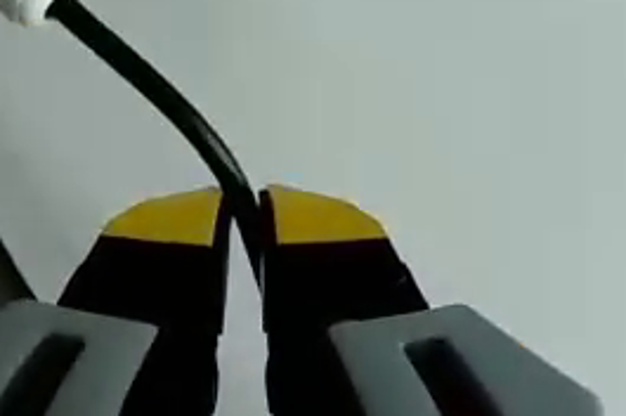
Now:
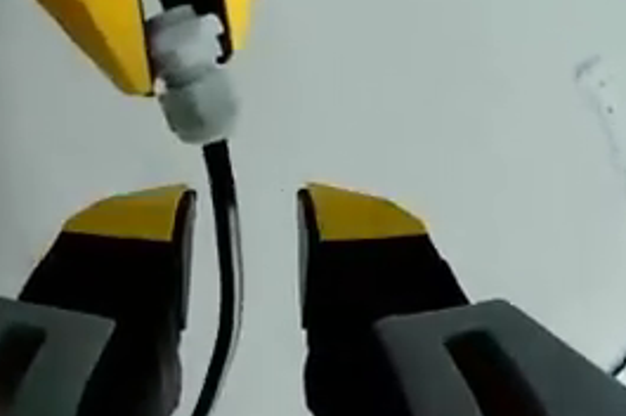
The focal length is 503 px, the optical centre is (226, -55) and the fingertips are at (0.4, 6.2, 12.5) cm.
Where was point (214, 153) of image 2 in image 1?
[66, 13]
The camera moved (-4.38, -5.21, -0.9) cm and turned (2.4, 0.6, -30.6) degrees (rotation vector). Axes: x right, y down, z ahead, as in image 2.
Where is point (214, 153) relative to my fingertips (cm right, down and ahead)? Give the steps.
Same point in image 1: (66, 13)
Lens distortion: noticeable, but triangulation still works here
Without the rotation = (66, 13) rotated by (-2.4, -0.6, 30.6) degrees = (42, -59)
Disparity in y = -59 - 153 = -212 px
Pixels from centre = -59 - (-55) = -4 px
Depth = (focal length · move down - pixels from centre · move ahead) / disparity = (503 · (-5.21) - (-4) · (-0.9)) / (-212) = (-2620.63 - 3.6) / (-212) = -2624.23 / (-212) = 12.4 cm
Right of the camera ≈ -0.3 cm
Down from the camera ≈ 5.4 cm
Offset = (right, down, depth) - fingertips = (-0.3, 5.4, 12.4) - (0.4, 6.2, 12.5) = (-0.7, -0.8, -0.1) cm
Would closing now pinch that exact spot? yes
